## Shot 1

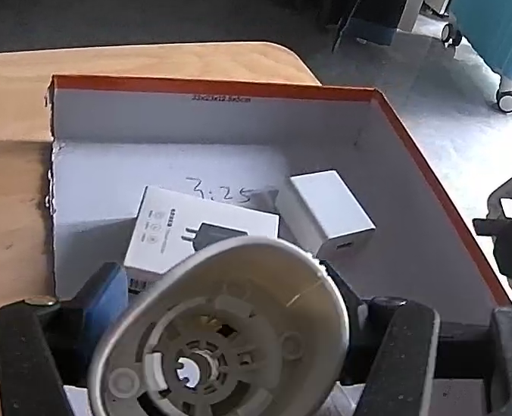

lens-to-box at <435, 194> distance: 33.8cm.
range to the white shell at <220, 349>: 11.3cm.
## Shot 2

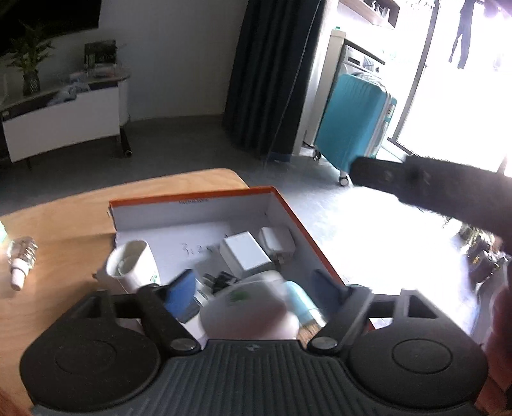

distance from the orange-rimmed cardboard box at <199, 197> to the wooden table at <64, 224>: 21.0cm.
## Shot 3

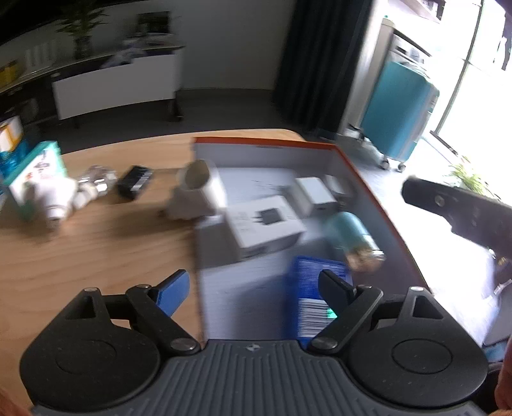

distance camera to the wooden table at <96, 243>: 22.8cm.
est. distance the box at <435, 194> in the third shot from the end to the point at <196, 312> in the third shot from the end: 25.8cm.
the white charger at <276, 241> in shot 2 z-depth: 28.5cm.
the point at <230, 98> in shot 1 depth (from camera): 36.2cm.
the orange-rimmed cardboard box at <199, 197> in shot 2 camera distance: 30.1cm.
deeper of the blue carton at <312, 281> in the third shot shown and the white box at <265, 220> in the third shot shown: The white box.
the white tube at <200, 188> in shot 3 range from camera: 22.8cm.
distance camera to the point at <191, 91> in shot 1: 35.1cm.
